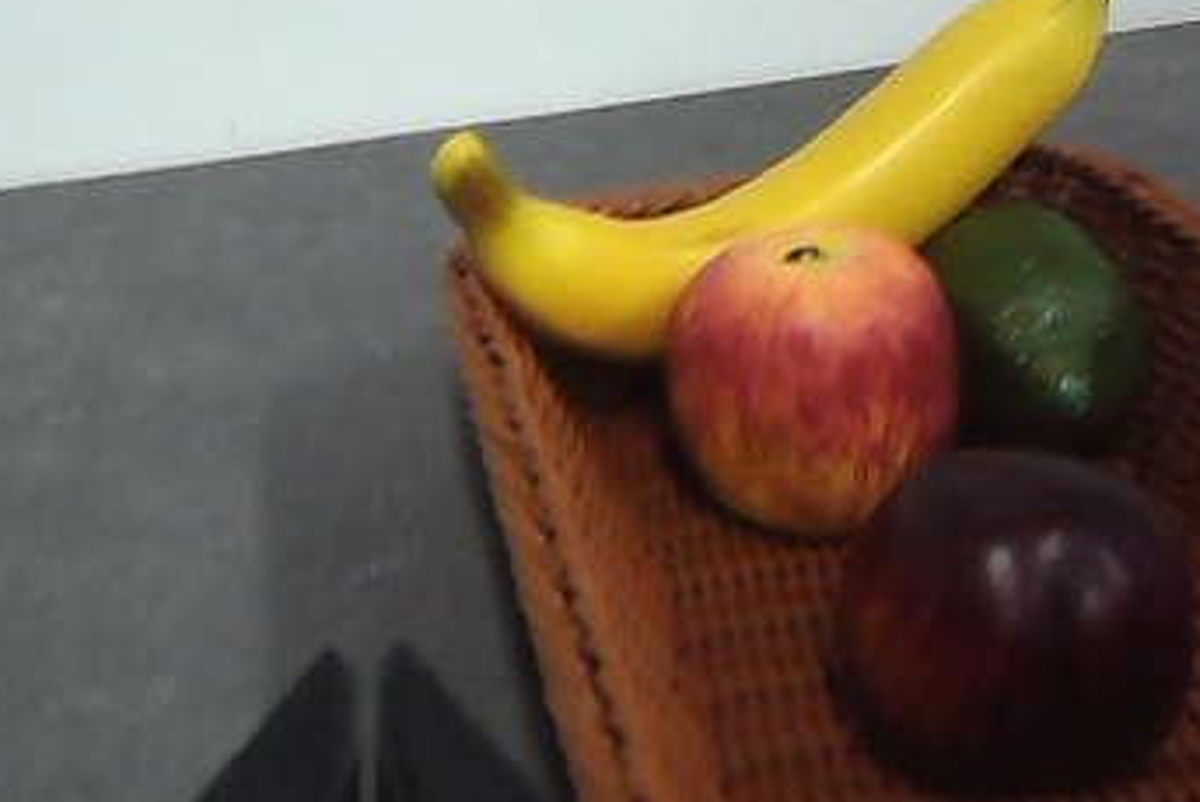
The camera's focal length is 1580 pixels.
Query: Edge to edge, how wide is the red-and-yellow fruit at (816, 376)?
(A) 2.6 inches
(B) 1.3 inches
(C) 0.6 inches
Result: (A) 2.6 inches
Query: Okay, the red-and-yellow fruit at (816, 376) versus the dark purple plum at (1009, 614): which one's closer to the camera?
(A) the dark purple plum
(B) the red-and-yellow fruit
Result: (A) the dark purple plum
